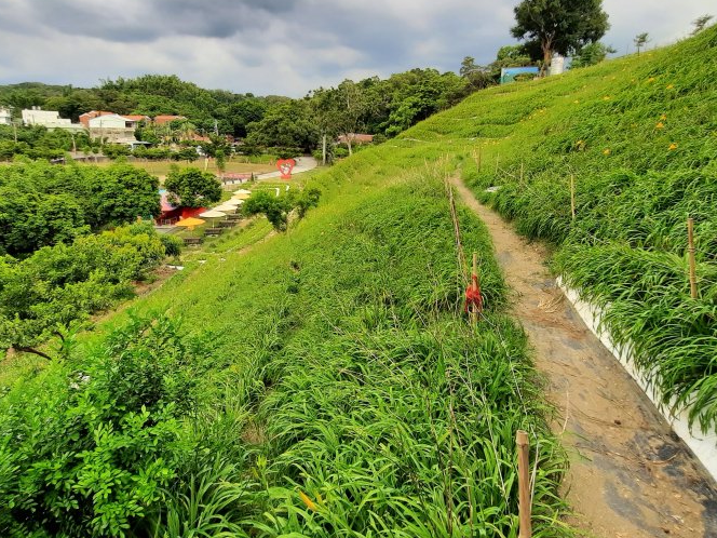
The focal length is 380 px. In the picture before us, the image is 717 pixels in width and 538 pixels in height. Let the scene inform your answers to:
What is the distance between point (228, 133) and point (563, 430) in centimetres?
7616

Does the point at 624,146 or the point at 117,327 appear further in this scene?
the point at 624,146

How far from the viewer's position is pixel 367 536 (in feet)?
6.95

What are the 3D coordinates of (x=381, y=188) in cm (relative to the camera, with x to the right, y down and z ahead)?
(68, -261, 1176)

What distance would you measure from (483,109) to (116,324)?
70.1 feet

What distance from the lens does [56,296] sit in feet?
33.9

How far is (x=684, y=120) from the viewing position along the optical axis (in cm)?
651

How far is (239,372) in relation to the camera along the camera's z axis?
4848 mm

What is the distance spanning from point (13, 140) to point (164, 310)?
6127cm

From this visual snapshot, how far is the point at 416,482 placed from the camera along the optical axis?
247 cm

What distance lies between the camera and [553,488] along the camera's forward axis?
257 centimetres

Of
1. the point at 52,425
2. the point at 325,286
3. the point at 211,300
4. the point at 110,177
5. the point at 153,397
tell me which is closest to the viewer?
the point at 52,425

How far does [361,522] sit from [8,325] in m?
10.9

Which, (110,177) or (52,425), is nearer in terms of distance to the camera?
(52,425)

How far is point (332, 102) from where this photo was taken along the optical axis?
142 ft

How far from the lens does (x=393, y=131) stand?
35646 mm

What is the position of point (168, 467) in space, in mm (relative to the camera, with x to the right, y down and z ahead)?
(-1121, 1135, 2327)

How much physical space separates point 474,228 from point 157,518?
5.78 metres

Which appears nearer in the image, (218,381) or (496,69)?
(218,381)

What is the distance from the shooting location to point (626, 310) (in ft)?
12.0

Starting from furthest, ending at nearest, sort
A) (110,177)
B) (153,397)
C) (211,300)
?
(110,177) → (211,300) → (153,397)

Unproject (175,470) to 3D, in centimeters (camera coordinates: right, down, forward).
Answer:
(-114, 121, 244)

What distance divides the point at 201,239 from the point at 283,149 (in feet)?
115
